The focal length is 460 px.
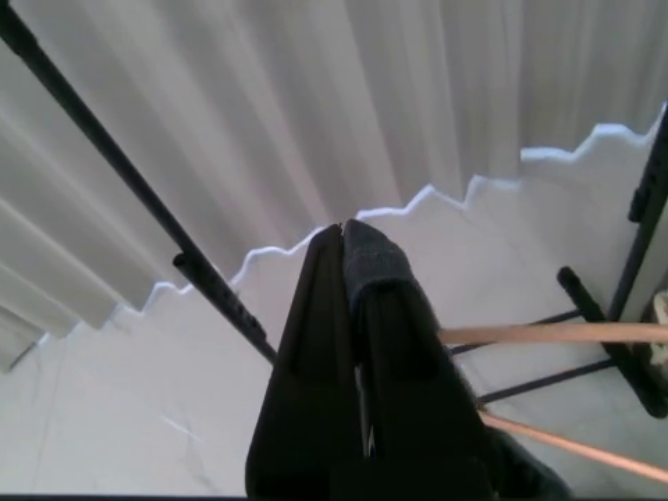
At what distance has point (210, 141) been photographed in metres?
1.214

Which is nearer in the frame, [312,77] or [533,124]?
[312,77]

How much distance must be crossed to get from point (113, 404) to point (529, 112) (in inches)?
62.27

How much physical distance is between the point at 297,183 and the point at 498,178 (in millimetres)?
669

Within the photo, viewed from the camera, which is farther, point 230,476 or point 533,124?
point 533,124

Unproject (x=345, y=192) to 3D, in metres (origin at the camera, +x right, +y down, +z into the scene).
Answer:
(0.038, -0.187, 1.483)

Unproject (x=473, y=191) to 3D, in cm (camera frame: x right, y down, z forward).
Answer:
(46.3, -19.5, 153.0)

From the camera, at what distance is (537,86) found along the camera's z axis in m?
1.308

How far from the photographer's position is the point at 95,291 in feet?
5.051

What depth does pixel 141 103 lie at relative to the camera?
108.6 cm

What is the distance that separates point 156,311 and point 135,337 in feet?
0.374

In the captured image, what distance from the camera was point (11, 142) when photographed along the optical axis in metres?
1.094

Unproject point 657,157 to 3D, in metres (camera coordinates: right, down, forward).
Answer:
(0.482, -0.138, 0.699)

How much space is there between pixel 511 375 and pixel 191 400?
35.94 inches

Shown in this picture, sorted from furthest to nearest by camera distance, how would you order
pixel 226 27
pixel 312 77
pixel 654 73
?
pixel 654 73, pixel 312 77, pixel 226 27

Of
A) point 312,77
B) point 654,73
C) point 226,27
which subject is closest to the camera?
point 226,27

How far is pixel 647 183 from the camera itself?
2.432 ft

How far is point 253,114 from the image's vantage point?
1193 mm

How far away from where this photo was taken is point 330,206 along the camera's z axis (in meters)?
1.482

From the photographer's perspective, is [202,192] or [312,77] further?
[202,192]

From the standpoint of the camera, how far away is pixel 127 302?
5.147 feet

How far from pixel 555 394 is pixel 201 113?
111.4cm

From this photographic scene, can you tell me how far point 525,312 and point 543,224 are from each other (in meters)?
0.307
